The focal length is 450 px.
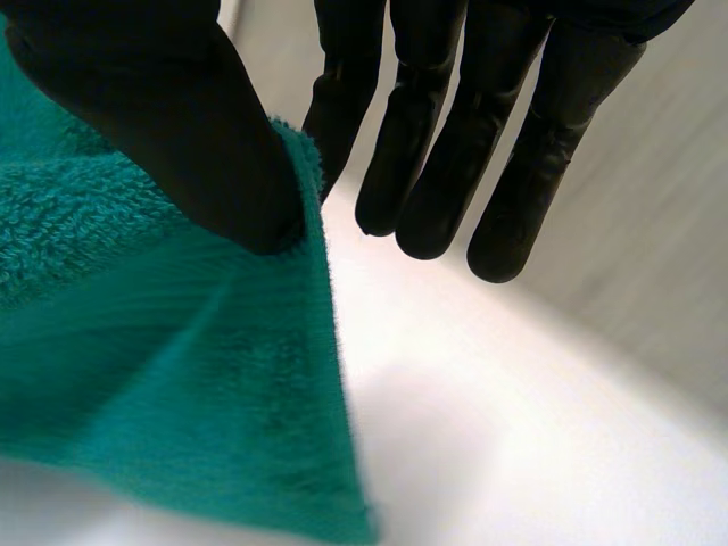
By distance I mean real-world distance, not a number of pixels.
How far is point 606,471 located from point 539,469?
0.222 ft

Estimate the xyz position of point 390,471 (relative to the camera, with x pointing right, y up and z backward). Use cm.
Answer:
(1.8, -11.7, -25.8)

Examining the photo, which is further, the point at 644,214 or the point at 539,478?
the point at 644,214

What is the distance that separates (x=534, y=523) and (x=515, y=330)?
246 mm

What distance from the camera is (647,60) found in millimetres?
491

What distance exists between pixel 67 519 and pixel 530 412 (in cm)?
31.5

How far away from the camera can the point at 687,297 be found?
0.502 metres

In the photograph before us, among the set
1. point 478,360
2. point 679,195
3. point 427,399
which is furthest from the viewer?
point 679,195

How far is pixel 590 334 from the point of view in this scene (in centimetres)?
56.5

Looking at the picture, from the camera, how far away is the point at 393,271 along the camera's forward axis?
496 mm

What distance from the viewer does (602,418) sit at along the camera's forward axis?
15.61 inches

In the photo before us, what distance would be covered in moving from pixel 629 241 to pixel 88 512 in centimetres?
57.0

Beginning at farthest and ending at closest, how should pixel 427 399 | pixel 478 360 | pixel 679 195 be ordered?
pixel 679 195 > pixel 478 360 > pixel 427 399

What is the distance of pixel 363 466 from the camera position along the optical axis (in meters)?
0.254

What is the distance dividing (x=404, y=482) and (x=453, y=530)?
3.5cm

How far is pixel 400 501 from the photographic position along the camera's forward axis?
0.801ft

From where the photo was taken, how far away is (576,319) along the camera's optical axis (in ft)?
1.894

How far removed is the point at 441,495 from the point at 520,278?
41.3 cm

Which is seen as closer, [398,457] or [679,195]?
[398,457]

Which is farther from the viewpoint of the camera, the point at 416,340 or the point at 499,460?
the point at 416,340

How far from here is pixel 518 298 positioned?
573 millimetres

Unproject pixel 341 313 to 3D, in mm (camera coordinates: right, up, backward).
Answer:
(-15, -37, -381)

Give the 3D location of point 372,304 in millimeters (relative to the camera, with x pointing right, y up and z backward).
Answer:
(12, -32, -415)
